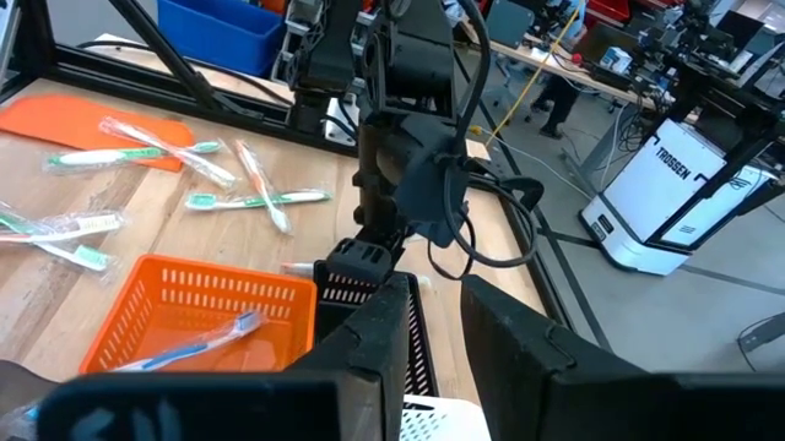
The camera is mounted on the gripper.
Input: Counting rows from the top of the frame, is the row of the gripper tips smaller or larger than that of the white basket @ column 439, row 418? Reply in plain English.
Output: The row number is smaller for the gripper tips.
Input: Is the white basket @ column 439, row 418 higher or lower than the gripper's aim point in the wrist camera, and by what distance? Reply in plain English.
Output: About 18.5 cm down.
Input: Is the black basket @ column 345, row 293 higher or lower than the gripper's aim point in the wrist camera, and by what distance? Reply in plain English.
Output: About 16.4 cm down.
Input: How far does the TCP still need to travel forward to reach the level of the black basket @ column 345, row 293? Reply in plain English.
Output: Looks like 27.4 cm.
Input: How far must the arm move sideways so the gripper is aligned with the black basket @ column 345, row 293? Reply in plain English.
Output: My estimate is 6.3 cm to the left.
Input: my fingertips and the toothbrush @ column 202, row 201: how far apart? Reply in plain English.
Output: It's 43.4 cm.
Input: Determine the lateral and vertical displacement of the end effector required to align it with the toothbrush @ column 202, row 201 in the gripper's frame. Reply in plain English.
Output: Go 23.9 cm to the left and 8.6 cm down.
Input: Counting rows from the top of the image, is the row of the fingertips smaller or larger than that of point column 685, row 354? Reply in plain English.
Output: The row number is smaller for the fingertips.
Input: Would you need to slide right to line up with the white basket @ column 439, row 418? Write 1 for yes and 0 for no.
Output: 1
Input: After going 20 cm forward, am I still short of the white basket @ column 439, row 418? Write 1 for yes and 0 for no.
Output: 0
